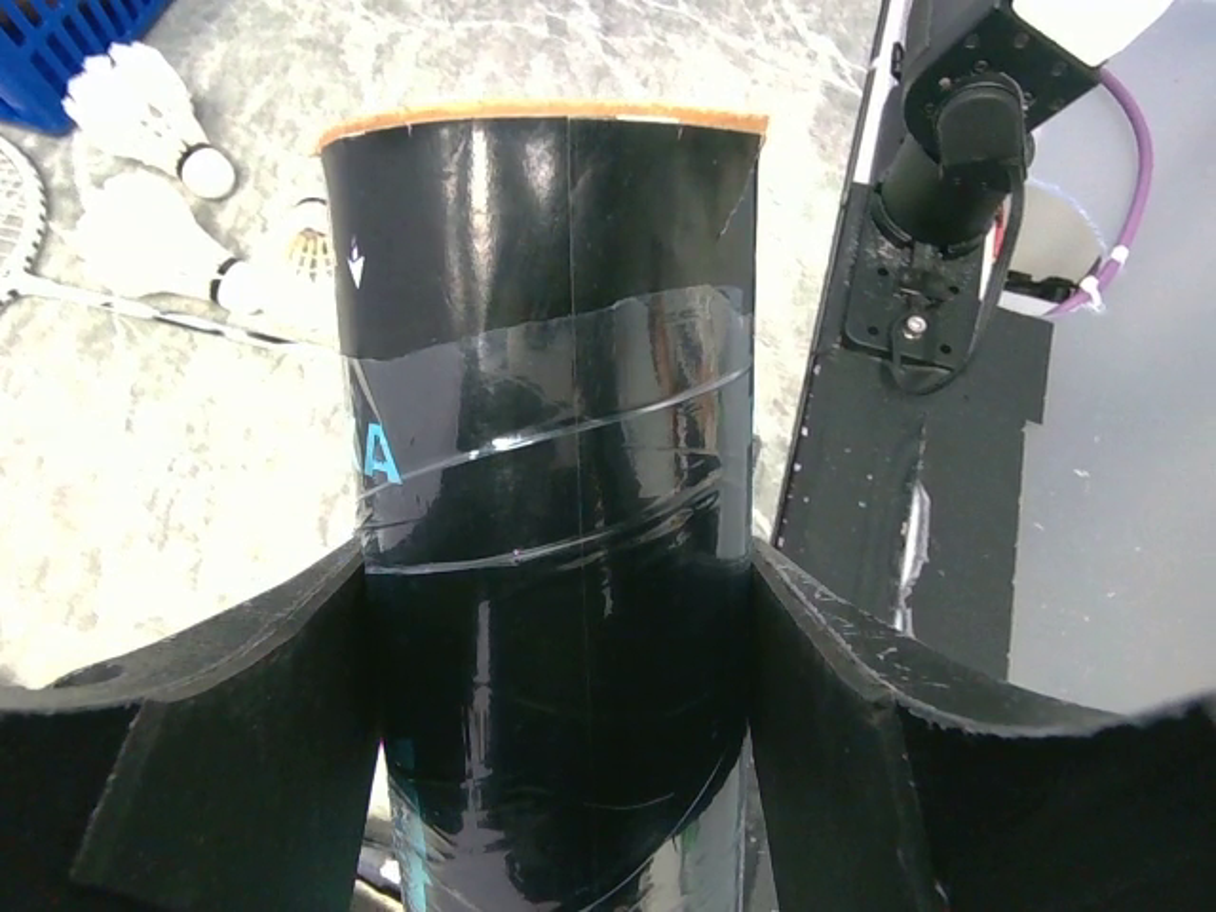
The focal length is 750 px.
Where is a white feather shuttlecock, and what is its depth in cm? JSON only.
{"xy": [141, 242], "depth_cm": 37.6}
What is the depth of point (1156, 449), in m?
0.386
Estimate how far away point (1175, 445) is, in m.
0.388
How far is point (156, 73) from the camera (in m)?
0.416
